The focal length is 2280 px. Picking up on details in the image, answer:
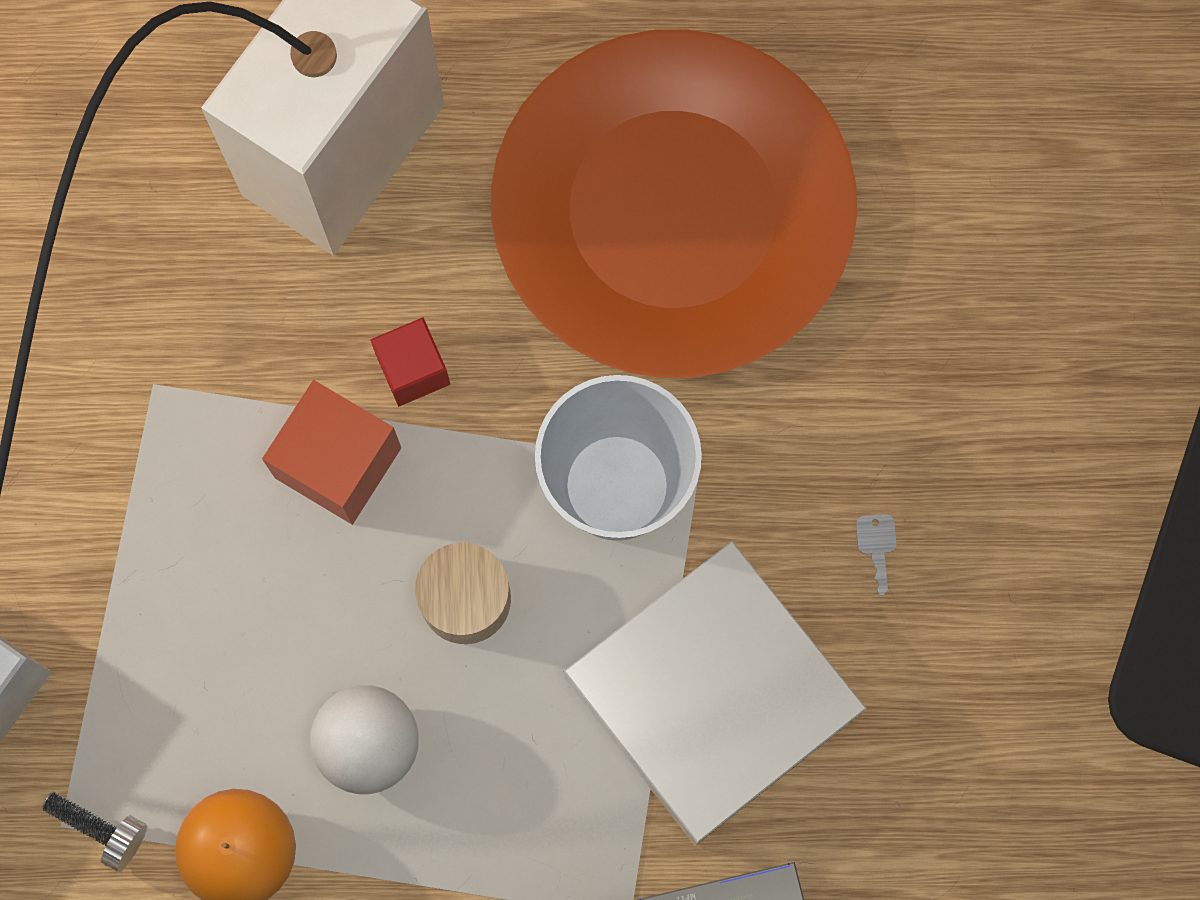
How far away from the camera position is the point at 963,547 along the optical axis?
1246 millimetres

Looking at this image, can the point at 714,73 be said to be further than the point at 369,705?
Yes

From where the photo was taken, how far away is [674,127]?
4.248 feet

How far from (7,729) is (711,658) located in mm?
378

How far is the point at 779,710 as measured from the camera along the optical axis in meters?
1.192

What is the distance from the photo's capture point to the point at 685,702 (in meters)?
1.193

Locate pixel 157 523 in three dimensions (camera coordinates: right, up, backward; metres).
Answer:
(-0.242, -0.040, -1.247)

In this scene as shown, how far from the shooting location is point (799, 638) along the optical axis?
47.25 inches

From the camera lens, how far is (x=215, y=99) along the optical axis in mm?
1154

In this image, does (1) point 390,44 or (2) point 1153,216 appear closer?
(1) point 390,44

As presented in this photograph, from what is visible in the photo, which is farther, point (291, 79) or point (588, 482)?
point (588, 482)

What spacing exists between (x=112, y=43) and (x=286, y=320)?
0.196 m

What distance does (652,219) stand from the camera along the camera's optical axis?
4.208 ft

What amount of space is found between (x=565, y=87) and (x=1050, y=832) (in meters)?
0.490

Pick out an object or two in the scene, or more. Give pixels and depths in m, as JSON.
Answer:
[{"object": "ball", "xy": [364, 739], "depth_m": 1.165}, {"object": "key", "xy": [877, 544], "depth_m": 1.243}]

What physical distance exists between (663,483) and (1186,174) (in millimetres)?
349

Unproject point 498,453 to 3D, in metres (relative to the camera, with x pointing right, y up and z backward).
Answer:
(-0.056, -0.002, -1.256)

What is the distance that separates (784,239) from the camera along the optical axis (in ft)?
4.191
